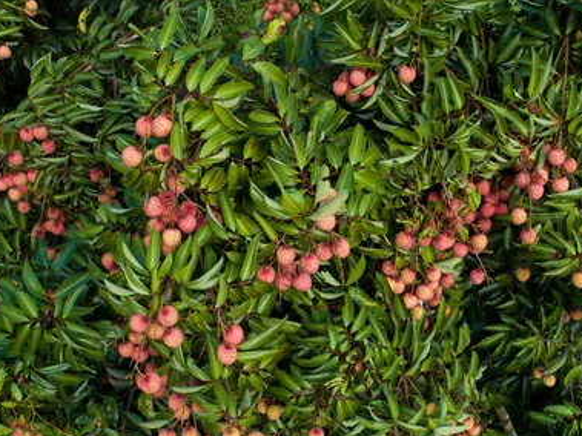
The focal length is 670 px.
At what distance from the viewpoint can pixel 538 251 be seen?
1850mm

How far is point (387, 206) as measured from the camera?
169 centimetres

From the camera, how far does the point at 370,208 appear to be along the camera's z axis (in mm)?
1577

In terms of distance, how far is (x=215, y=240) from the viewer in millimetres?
1514

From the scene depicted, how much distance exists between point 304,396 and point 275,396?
0.31ft

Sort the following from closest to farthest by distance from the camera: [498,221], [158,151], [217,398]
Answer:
[158,151] < [217,398] < [498,221]

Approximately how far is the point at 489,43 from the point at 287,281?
3.27 ft

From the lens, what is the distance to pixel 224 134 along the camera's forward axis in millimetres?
1396

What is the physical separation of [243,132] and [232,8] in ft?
4.31

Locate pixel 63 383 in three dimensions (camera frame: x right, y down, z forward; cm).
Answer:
(-59, 43, 181)

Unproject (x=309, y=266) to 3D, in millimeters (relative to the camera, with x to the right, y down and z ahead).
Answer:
(40, 104, 1458)

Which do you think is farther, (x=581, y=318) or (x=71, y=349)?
(x=581, y=318)

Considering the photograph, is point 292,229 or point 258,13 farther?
point 258,13

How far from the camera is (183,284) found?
1.43 metres

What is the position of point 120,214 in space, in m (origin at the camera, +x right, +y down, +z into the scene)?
(-0.42, -0.01, 1.67)

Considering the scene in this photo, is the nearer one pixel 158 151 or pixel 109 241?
pixel 158 151

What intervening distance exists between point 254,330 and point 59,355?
1.85 ft

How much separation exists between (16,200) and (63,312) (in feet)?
2.27

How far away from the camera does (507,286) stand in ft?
7.31

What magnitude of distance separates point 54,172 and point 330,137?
3.50 feet

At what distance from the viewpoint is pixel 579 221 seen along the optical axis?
1.82m

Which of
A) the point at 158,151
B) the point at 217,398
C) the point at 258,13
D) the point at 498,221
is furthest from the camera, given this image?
the point at 258,13

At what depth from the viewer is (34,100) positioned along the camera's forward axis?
6.87ft
